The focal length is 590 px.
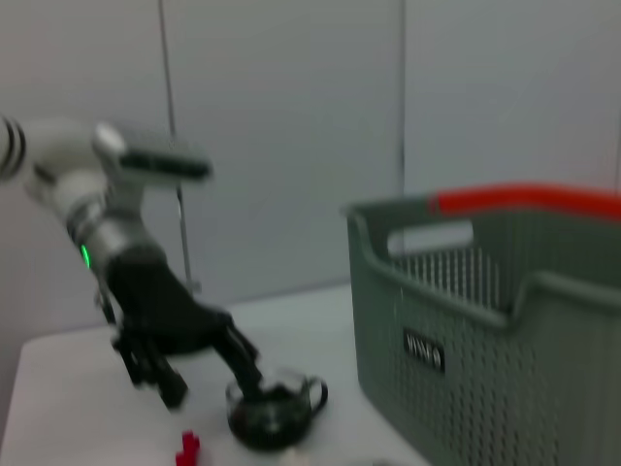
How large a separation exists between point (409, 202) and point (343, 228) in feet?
1.063

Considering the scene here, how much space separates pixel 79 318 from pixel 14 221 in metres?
0.161

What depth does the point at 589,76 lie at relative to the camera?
0.637 meters

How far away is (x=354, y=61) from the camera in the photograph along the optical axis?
2.951 ft

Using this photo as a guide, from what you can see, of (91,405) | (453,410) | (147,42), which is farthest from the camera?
(147,42)

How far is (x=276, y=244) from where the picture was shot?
92.3cm

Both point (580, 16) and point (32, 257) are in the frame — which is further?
point (32, 257)

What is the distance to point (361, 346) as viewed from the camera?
58.8 centimetres

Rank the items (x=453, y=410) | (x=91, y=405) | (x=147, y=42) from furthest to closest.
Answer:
(x=147, y=42) → (x=91, y=405) → (x=453, y=410)

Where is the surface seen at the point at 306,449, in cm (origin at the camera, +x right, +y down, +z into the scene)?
(-0.9, 19.3, 53.1)

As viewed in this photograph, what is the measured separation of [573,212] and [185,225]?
0.524 metres

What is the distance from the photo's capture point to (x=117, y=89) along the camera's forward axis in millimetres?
796

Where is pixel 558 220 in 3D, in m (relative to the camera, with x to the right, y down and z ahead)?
(0.264, -0.016, 0.648)

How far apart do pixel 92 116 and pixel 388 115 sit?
44.1 centimetres

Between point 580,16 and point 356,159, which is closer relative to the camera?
point 580,16

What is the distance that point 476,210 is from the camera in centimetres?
67.3

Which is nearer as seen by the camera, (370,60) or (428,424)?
(428,424)

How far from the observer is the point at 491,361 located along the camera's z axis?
393mm

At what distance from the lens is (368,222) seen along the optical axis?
2.030 ft

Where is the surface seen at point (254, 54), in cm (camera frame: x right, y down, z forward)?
(-8.9, -25.9, 84.6)

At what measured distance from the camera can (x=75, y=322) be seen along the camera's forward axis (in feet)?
2.761

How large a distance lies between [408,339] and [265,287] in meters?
0.472

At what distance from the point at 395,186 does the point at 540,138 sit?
303mm
